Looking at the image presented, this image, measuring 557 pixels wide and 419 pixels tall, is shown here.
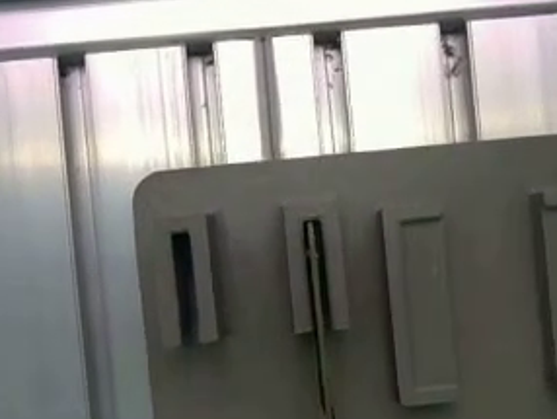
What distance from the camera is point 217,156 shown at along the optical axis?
0.244m

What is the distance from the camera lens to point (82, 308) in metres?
0.241

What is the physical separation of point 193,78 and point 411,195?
7.7 centimetres

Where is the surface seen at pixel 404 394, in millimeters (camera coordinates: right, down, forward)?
(36, 53, 220)

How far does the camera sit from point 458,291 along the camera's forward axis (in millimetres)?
232

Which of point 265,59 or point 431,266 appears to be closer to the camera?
point 431,266

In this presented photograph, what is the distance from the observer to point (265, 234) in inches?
9.16

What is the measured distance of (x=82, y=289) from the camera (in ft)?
0.792

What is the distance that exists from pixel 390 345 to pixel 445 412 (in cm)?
2.6

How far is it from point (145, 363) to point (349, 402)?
0.210 ft

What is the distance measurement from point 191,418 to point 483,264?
100 mm

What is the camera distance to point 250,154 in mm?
242

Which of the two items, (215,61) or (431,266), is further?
(215,61)

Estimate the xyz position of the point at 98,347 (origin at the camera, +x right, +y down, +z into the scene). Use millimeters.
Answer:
(-56, 43, 241)

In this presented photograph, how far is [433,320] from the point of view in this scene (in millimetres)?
223

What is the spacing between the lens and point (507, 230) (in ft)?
0.763

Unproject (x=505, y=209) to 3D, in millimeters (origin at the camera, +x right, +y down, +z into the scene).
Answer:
(69, 0, 233)

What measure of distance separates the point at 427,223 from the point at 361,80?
5.1cm

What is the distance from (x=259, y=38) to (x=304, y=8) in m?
0.017

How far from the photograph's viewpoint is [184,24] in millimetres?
243
